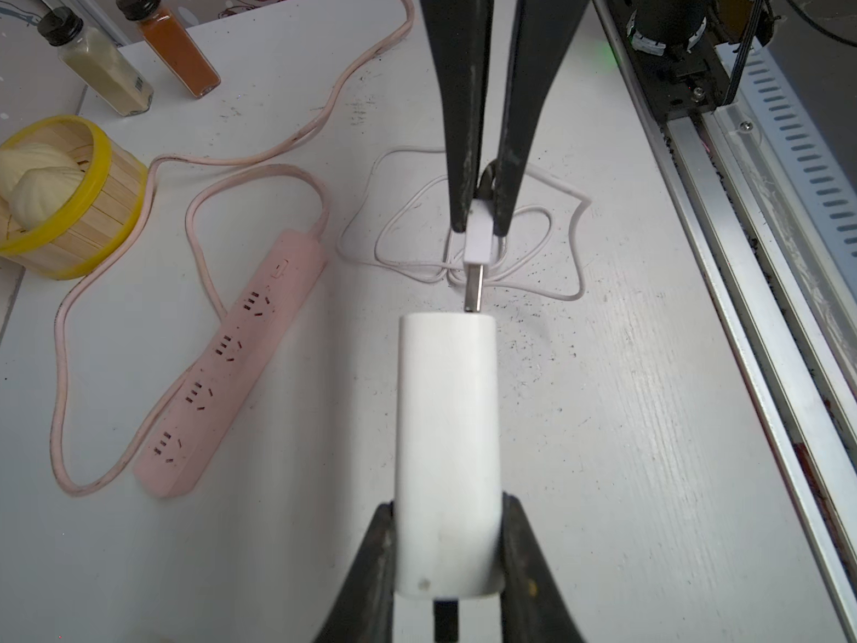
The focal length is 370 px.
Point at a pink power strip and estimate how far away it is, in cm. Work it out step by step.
Pixel: (194, 425)
Opposite edges: (205, 349), (256, 380)
Size in pixels = sqrt((256 - 205)**2 + (380 - 349)**2) = 60 px
Physical size ~ 5.0 cm
Distance from the camera = focal length * physical size / size in pixels = 370 * 5.0 / 60 = 30.8 cm
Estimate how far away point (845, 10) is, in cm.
36.0
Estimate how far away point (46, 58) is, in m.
0.551
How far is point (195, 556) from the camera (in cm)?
29.3
